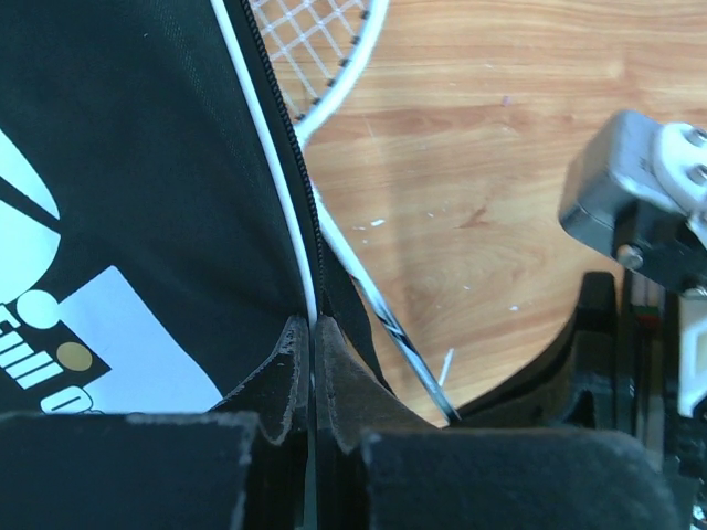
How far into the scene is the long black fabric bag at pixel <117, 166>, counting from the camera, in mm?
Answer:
Approx. 174 millimetres
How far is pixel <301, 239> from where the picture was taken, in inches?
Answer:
Approx. 5.2 inches
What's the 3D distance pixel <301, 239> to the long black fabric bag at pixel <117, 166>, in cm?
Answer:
Approx. 9.1 centimetres
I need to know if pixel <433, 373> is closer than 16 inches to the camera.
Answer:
Yes
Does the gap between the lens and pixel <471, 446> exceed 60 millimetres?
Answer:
No
